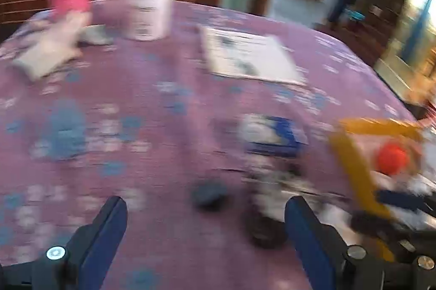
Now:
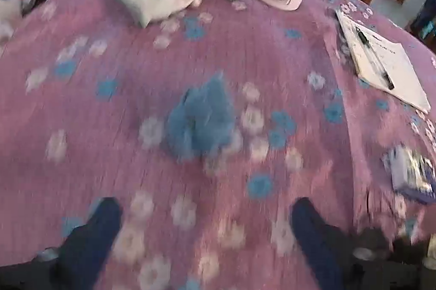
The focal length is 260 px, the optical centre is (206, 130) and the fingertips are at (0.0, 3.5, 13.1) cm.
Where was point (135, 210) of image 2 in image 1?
[30, 198]
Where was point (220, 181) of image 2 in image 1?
[82, 170]
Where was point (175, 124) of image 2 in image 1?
[54, 140]
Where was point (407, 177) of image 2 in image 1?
[249, 137]
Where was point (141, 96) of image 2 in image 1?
[35, 128]
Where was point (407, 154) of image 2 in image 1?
[251, 119]
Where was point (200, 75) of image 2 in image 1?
[73, 106]
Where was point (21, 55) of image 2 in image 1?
out of view
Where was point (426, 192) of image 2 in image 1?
[283, 145]
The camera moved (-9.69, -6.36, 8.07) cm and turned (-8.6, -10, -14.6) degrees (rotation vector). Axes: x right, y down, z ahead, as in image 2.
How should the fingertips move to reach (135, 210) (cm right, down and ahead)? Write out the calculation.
In image 1: (30, 198)
Lens distortion: large, but it has little effect on this depth
With the camera's turn undone = (30, 198) rotated by (8.6, 10, 14.6) degrees = (86, 118)
Parallax in y = 118 − 210 = -92 px
Pixels from centre = 118 − 130 = -12 px
Depth = (focal length × move down − pixels from centre × move ahead) / parallax = (260 × (-6.36) − (-12) × 8.07) / (-92) = (-1653.6 − (-96.84)) / (-92) = -1556.76 / (-92) = 16.9 cm
Right of the camera ≈ -4.8 cm
Down from the camera ≈ 5.5 cm
From the fingertips = (right, down, depth) − fingertips = (-4.8, 5.5, 16.9) − (0.0, 3.5, 13.1) = (-4.8, 2.0, 3.8) cm
Between the fingers? no
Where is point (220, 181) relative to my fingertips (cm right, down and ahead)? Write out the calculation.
In image 1: (82, 170)
Lens distortion: too large to triangulate
Depth by eye ≈ 19.2 cm
Right of the camera = (x − centre x) × depth / focal length = (220 − 206) × 19.2 / 260 = 1.0 cm
Down from the camera = (y − centre y) × depth / focal length = (181 − 130) × 19.2 / 260 = 3.8 cm
From the fingertips = (right, down, depth) − fingertips = (1.0, 3.8, 19.2) − (0.0, 3.5, 13.1) = (1.0, 0.3, 6.1) cm
Between the fingers? no
